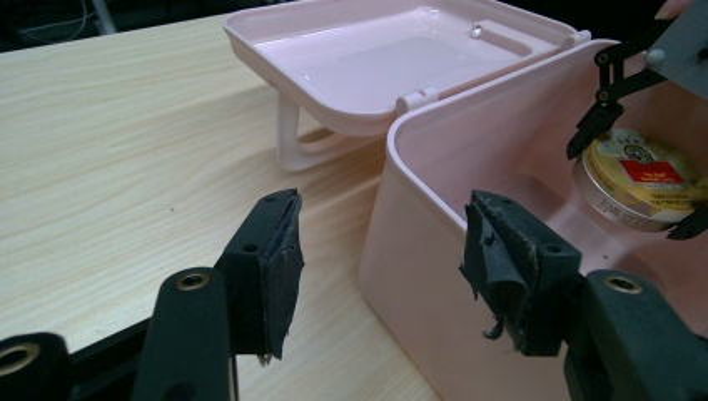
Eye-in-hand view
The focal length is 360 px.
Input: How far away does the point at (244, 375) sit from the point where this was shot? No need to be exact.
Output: Close to 20 cm.
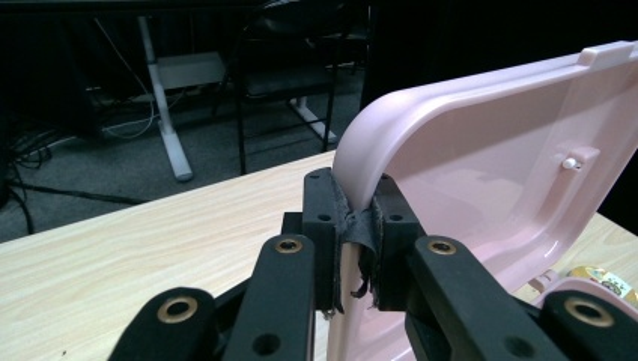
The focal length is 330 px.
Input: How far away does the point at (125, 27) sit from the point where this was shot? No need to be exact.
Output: Close to 138 cm.
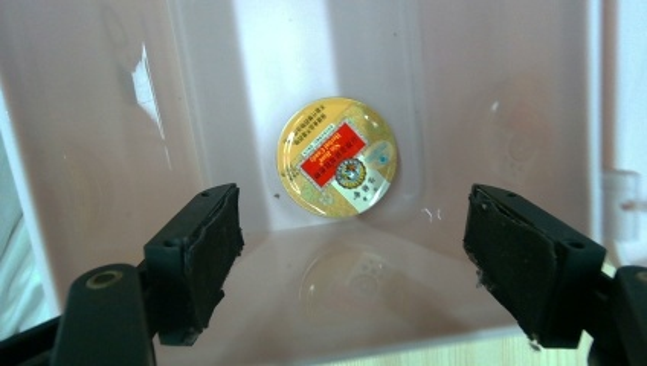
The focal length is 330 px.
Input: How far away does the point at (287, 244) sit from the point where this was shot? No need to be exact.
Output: Close to 21 cm.
